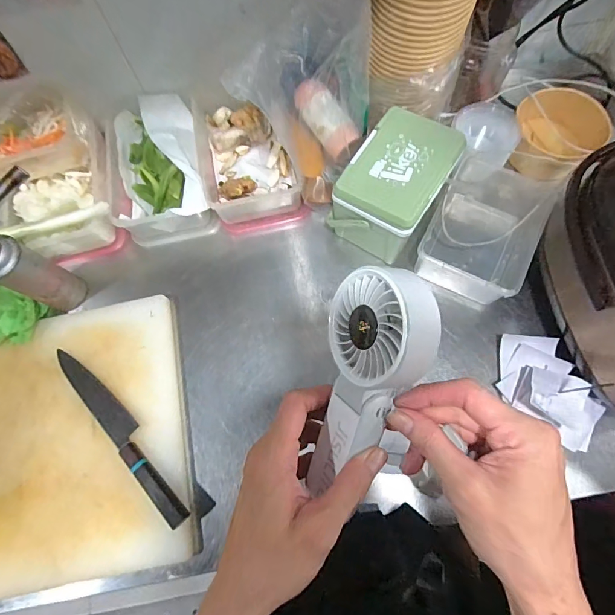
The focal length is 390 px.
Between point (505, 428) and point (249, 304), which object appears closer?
point (505, 428)

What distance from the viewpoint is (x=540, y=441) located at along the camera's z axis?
8.90 inches

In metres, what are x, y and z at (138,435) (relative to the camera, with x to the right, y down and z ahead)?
(-0.254, 0.192, 0.592)

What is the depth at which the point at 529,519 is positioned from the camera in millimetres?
218

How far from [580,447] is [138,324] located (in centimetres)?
67.7

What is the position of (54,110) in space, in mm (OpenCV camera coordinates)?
(-413, -322, 643)

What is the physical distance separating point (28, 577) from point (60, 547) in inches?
2.14

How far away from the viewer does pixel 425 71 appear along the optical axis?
22.64 inches

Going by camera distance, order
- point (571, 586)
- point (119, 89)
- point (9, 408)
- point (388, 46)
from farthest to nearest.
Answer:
point (119, 89) → point (9, 408) → point (388, 46) → point (571, 586)

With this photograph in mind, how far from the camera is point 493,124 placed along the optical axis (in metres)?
0.646

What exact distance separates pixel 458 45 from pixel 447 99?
0.254 ft

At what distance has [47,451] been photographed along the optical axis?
59.1cm

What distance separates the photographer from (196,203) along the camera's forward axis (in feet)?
2.085

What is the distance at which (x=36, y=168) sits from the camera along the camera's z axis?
68.3 cm

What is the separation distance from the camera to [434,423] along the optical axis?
0.265 m

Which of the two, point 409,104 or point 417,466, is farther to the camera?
point 409,104

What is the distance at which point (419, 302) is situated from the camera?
0.794 ft

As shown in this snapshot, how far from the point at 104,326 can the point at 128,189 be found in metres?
0.256

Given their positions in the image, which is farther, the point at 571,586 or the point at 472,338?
the point at 472,338

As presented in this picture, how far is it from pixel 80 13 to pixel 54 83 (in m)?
0.127

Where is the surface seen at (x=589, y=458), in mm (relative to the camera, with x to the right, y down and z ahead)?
(404, 217, 564)

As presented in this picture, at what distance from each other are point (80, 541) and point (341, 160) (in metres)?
0.683

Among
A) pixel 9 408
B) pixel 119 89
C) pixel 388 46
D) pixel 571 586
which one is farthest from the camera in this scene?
pixel 119 89
